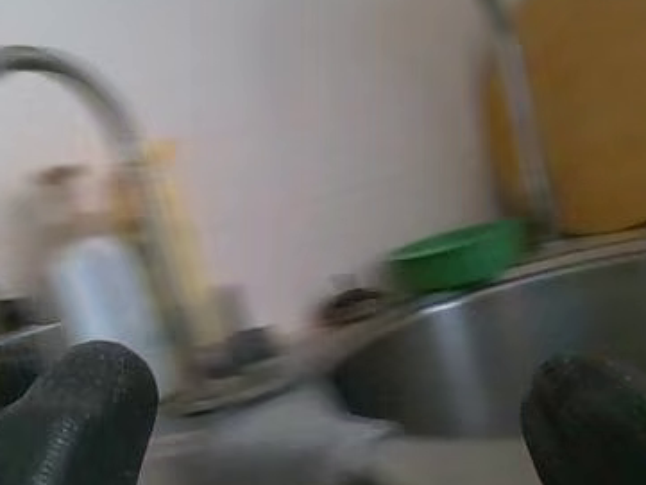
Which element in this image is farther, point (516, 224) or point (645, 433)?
point (516, 224)

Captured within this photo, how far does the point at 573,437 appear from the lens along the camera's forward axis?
8.6 cm

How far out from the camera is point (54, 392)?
0.078m

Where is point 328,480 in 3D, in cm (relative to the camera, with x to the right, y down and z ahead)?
(0.3, 12.2, 36.6)

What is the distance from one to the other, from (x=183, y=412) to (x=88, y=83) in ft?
0.728

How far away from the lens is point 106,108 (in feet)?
1.519

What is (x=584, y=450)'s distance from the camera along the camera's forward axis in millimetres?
84

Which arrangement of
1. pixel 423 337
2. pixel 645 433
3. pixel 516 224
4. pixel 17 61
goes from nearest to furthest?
1. pixel 645 433
2. pixel 17 61
3. pixel 423 337
4. pixel 516 224

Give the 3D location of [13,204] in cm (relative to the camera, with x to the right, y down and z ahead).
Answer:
(-22.7, -2.7, 52.8)

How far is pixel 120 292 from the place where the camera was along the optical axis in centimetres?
50.9

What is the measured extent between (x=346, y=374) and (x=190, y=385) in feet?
0.400

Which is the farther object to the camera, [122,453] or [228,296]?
[228,296]

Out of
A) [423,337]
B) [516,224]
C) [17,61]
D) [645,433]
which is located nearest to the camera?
[645,433]

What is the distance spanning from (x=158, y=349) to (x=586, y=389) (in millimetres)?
457

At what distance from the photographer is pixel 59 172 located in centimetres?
51.6

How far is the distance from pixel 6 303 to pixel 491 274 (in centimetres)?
41.8

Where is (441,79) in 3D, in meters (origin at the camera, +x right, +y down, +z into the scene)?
(0.134, -0.184, 0.854)

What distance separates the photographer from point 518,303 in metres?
0.656

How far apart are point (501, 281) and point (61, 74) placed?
16.50 inches

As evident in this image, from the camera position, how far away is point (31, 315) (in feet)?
1.617

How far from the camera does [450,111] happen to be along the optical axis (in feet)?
2.805

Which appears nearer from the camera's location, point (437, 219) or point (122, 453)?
point (122, 453)
